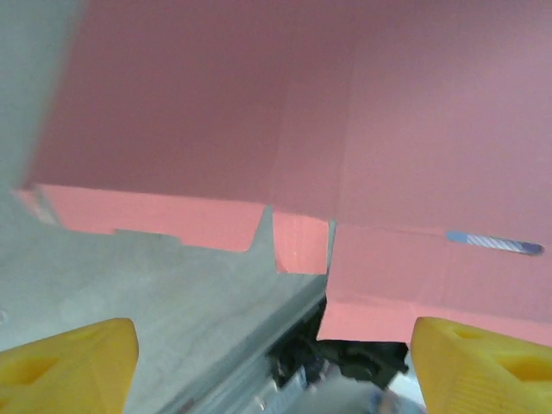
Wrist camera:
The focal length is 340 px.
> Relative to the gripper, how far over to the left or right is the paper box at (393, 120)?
0.052 metres to the right
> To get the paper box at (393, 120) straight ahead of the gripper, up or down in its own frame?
up
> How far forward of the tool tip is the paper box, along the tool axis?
0.078 metres
